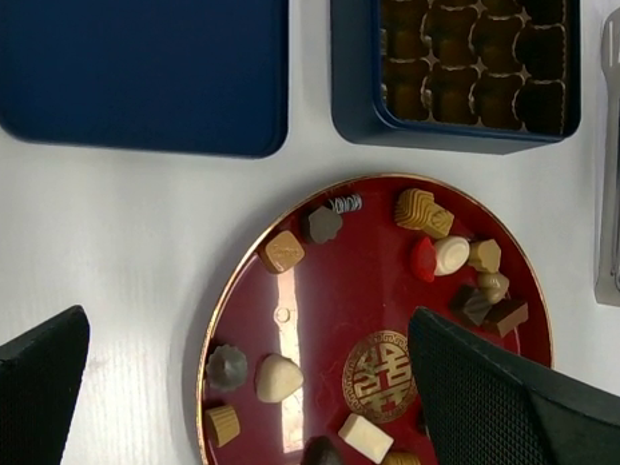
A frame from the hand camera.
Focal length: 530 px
If the right half of the photo were blacked out, could you still see the blue lid? Yes.
Say someone nudges the blue lid straight away from the middle of the picture. Would it slide left or right? Left.
